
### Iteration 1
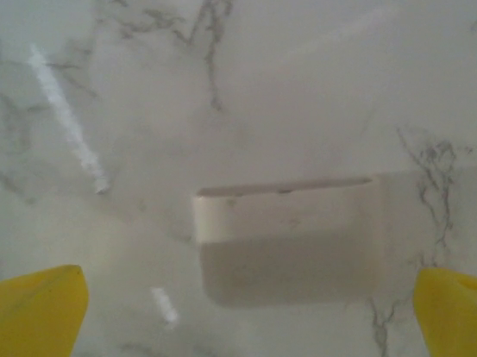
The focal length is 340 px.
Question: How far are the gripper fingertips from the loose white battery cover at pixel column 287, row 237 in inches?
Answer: Roughly 0.7 in.


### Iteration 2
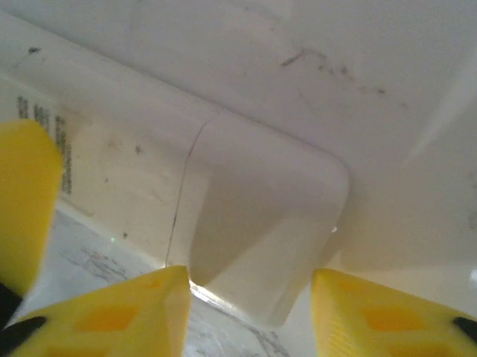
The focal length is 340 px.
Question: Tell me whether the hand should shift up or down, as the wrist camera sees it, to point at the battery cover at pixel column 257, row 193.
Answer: Up.


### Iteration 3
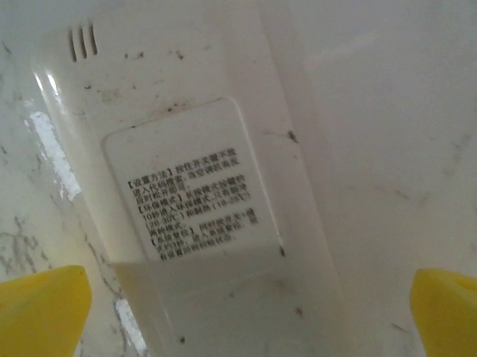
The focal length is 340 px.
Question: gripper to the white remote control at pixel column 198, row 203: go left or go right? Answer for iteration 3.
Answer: Left.


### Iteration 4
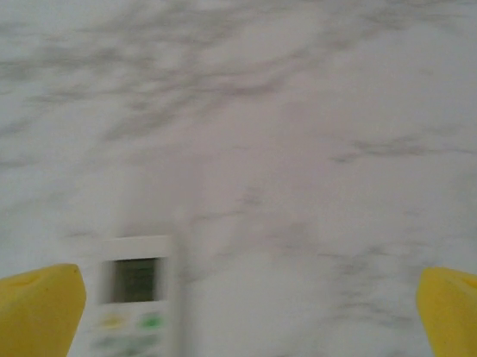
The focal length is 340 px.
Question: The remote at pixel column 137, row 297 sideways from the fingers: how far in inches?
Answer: Left: 2.8 in.

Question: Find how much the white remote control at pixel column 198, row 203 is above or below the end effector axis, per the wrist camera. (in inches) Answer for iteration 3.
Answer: Up: 1.1 in.

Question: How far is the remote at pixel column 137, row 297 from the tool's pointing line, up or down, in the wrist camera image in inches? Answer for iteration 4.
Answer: Down: 4.0 in.

